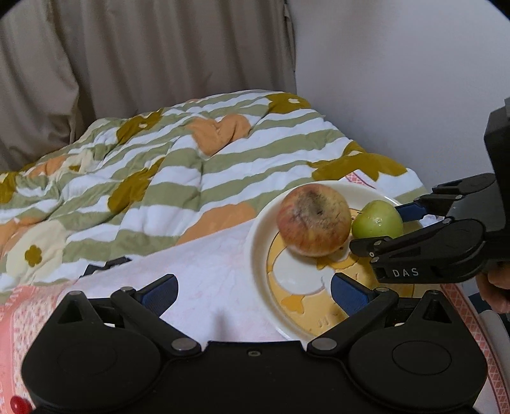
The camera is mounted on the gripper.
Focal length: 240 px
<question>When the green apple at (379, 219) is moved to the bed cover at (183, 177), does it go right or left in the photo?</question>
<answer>left</answer>
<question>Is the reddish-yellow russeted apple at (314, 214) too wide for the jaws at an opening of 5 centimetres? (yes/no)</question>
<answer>yes</answer>
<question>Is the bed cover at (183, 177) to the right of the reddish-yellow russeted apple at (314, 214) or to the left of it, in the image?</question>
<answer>left</answer>
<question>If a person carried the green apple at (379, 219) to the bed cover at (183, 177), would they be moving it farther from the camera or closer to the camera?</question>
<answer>farther</answer>
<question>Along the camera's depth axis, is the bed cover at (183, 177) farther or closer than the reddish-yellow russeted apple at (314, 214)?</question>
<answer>farther</answer>
